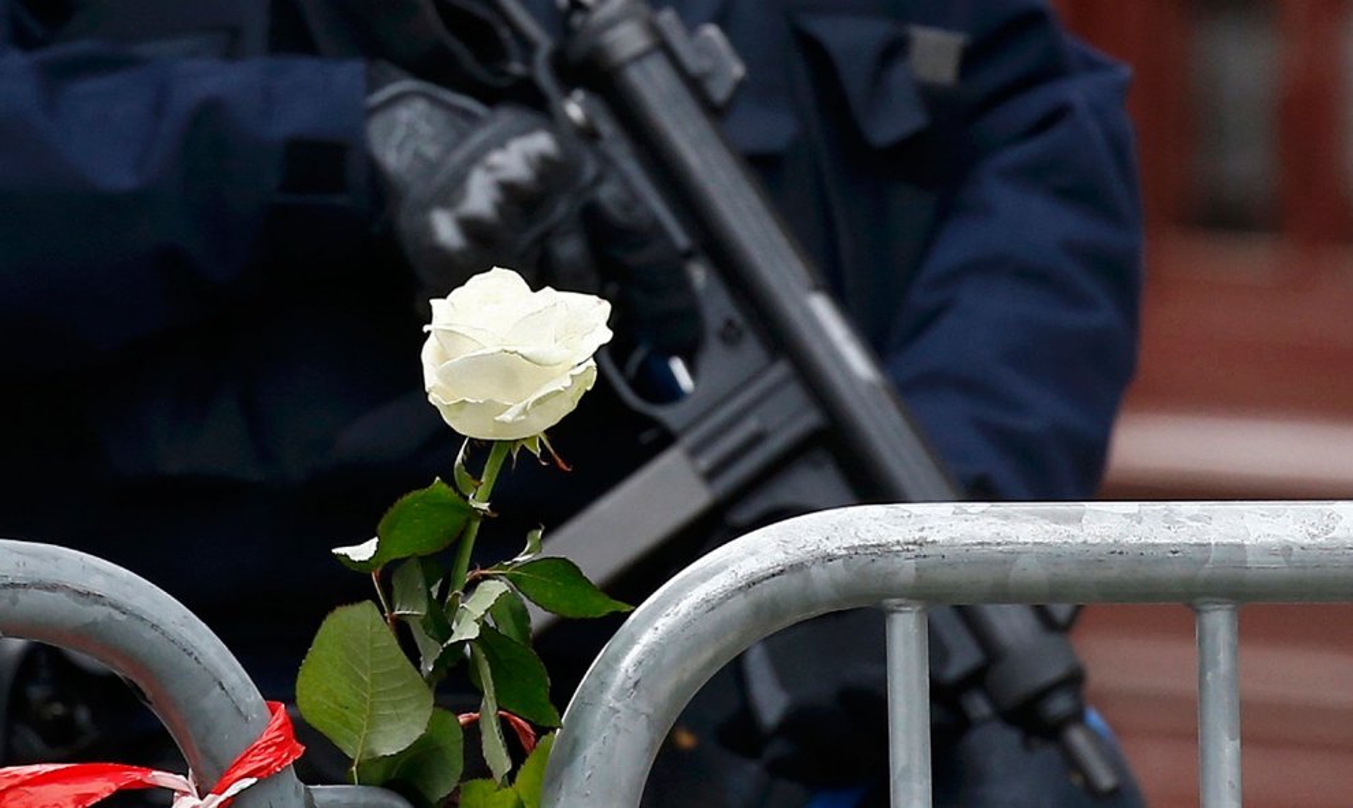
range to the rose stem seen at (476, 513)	119.4 cm
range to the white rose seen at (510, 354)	114.9 cm
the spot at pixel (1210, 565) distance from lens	121.4 cm
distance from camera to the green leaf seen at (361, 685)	117.9 cm
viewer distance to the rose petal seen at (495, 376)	115.2 cm
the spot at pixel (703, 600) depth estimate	117.8 cm
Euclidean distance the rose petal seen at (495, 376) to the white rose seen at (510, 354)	1.0 cm
